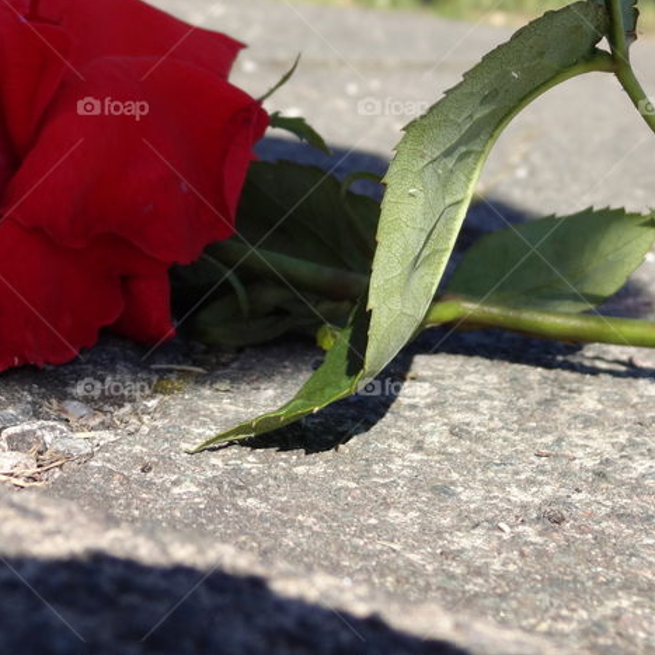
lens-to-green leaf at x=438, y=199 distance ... 0.250 metres
